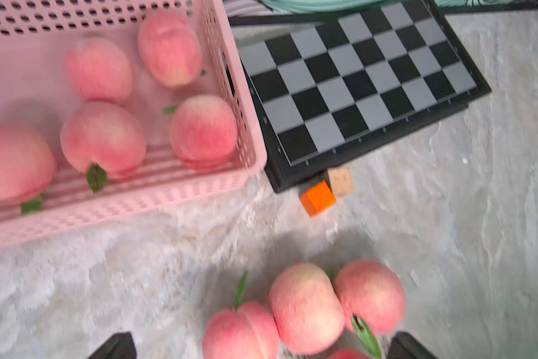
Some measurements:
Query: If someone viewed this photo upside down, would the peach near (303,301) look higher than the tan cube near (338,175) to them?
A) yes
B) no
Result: A)
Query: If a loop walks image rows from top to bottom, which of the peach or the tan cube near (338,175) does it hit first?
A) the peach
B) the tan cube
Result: B)
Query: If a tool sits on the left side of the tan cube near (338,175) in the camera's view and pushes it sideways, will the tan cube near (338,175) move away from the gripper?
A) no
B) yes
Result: B)
